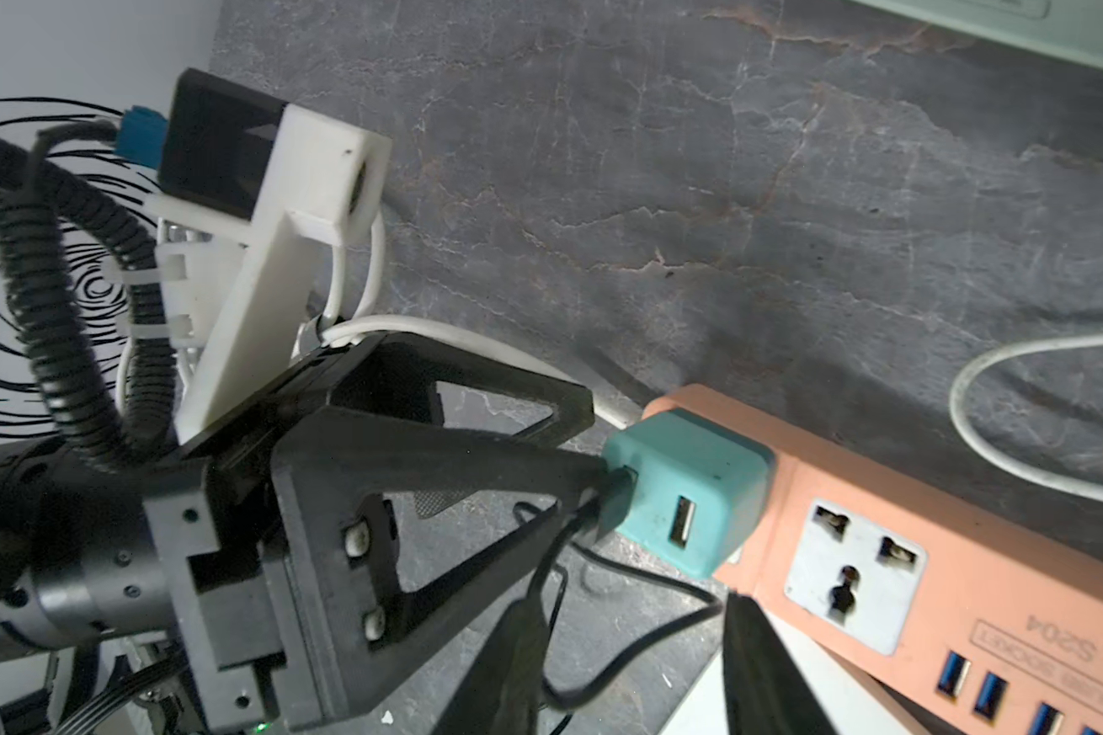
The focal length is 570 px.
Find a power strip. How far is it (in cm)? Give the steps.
Location: (1022, 638)
Endpoints: (864, 670), (965, 503)
Apparent size = √((965 − 864)² + (670 − 503)²) = 195 px
Actual size ≈ 5.5 cm
Depth = focal length × actual size / apparent size = 570 × 5.5 / 195 = 16.1 cm
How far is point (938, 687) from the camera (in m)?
0.160
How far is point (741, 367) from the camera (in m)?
0.220
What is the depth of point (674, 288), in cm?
23.4
